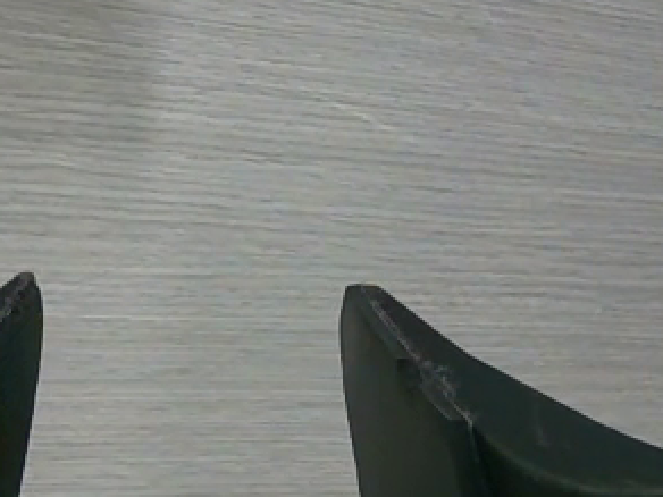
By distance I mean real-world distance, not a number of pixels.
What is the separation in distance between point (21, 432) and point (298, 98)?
16.8 cm

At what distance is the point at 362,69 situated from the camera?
276 mm

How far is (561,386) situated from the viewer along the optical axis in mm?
355

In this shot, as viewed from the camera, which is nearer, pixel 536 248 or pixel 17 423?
pixel 17 423

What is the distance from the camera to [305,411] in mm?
317

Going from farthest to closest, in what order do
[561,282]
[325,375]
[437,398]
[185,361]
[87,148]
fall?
[561,282]
[325,375]
[185,361]
[87,148]
[437,398]

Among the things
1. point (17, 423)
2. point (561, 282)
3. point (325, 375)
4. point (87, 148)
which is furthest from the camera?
point (561, 282)

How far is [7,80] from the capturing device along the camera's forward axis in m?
0.238

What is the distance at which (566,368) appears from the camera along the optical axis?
0.353 metres

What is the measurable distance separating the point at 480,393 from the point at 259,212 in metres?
0.191

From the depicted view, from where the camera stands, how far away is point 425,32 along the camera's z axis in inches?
11.00

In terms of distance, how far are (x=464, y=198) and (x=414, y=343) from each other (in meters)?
0.199

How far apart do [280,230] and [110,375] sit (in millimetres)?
72

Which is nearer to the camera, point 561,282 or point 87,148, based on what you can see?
point 87,148

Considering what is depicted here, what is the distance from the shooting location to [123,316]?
27.8 cm

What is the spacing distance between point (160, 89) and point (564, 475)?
20.7 cm

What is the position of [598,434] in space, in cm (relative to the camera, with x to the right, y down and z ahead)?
(2.4, 1.7, 8.6)

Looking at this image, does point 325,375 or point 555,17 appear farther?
point 325,375

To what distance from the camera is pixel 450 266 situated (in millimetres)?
316

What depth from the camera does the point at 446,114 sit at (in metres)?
0.293

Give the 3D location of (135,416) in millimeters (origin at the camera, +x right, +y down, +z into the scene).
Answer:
(-65, 55, 293)

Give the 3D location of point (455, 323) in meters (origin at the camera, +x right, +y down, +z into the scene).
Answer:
(0.043, 0.026, 0.326)

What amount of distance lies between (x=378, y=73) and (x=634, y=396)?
178mm
